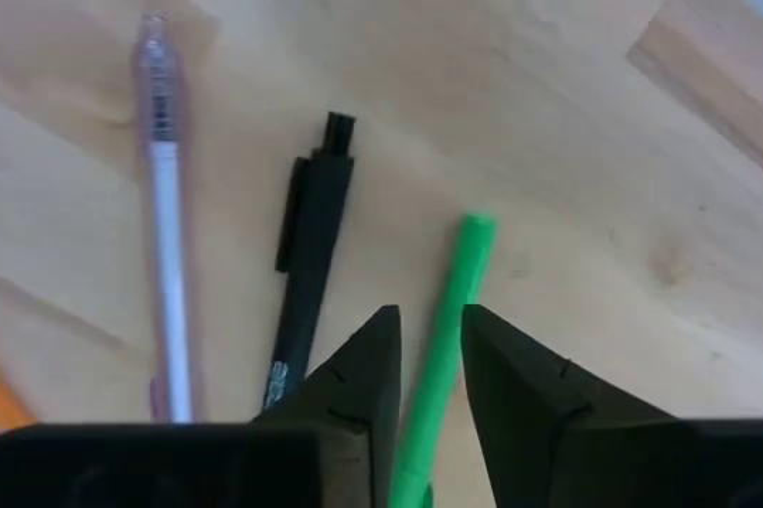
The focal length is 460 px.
(1) If a sheet slid horizontally across the camera's lens and covered the green pen at (x=459, y=275) before the black pen at (x=306, y=246), which side did it come in from, right or left?
Solution: right
(2) If this photo were rotated 90 degrees clockwise, would the black pen at (x=306, y=246) be above or below the green pen at (x=459, y=275)?
Solution: above
